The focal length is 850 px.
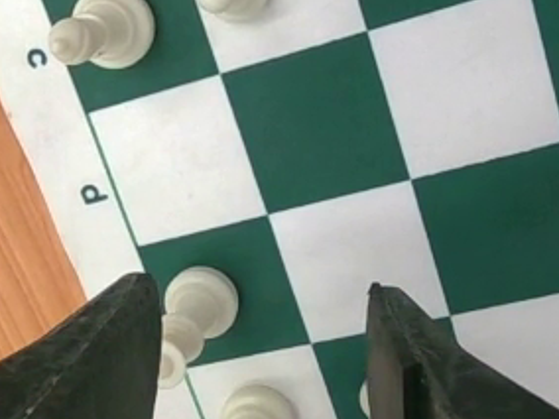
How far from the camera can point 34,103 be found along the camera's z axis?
8.54 inches

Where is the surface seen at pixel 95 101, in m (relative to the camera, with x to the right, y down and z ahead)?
(-0.046, -0.027, 0.213)

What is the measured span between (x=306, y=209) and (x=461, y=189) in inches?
1.51

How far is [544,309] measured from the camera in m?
0.207

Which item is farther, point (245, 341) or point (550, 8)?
point (245, 341)

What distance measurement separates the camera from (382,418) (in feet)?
0.374

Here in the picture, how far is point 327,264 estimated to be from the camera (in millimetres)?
215

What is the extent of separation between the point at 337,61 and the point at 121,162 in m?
0.062

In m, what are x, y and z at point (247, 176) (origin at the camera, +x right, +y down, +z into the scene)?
(-0.008, -0.008, 0.212)

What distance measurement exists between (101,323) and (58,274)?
0.403 feet

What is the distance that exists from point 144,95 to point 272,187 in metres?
0.039

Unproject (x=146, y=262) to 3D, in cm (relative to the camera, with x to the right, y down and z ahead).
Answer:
(-3.5, 1.4, 22.5)

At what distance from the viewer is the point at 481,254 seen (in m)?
0.206

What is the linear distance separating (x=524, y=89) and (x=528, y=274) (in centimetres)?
4.6

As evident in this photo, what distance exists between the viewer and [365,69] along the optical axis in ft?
0.648

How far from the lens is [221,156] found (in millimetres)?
212

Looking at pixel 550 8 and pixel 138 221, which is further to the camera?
pixel 138 221

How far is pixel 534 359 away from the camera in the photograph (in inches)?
8.34

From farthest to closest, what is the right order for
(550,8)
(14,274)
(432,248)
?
1. (14,274)
2. (432,248)
3. (550,8)

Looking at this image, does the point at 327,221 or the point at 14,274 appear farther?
the point at 14,274

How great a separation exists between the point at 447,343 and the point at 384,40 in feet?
0.340

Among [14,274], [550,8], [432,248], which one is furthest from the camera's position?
[14,274]

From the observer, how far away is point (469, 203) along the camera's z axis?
203 millimetres
